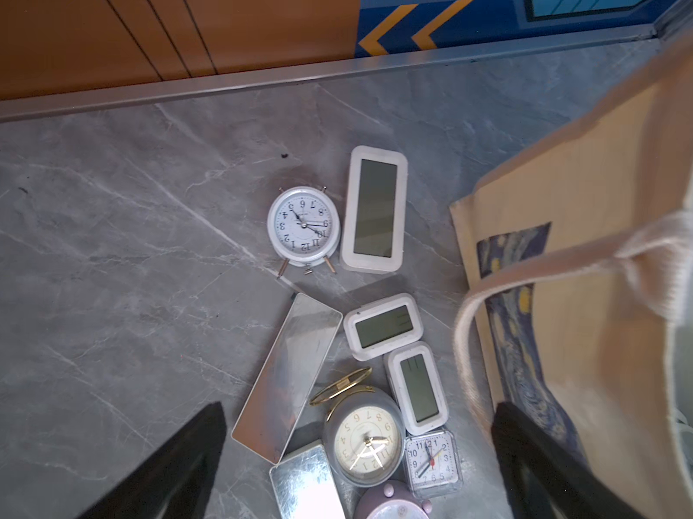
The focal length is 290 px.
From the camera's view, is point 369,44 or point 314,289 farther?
point 369,44

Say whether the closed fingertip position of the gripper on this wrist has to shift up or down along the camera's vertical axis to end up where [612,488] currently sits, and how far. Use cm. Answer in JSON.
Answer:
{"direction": "down", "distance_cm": 6.5}

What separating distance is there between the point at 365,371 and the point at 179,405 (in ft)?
0.685

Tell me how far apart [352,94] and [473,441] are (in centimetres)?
45.8

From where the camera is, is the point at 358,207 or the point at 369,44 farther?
the point at 369,44

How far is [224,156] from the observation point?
38.4cm

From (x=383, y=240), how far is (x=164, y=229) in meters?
0.264

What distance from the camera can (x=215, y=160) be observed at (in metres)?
0.382

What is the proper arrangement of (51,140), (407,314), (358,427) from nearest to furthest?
(358,427), (407,314), (51,140)

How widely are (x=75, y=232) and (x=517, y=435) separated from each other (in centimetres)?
46.2

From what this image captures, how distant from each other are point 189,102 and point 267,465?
43.0 cm

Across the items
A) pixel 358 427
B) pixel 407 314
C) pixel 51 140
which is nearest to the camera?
pixel 358 427

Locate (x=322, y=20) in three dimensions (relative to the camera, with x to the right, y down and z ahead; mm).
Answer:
(-31, -295, 381)

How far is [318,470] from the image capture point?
31.2 centimetres

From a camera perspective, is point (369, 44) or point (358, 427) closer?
point (358, 427)

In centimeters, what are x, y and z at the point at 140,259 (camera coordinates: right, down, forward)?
(-24.1, 0.0, 35.7)

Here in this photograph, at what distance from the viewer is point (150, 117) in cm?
38.5

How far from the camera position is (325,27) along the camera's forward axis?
15.37 inches

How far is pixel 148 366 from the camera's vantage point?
33.9 centimetres

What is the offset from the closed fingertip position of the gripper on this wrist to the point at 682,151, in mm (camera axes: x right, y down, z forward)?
(127, -89, 10)

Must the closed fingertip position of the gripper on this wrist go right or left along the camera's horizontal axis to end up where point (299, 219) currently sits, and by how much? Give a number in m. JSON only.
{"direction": "left", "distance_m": 0.059}

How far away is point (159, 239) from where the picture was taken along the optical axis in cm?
36.2

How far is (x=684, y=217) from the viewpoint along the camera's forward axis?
9.8 centimetres

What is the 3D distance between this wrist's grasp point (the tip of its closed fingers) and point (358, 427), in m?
0.233

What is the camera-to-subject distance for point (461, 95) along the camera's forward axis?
426 mm

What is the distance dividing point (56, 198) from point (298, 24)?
35.4cm

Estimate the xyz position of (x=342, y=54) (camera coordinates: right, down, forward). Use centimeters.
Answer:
(-0.5, -29.1, 43.7)
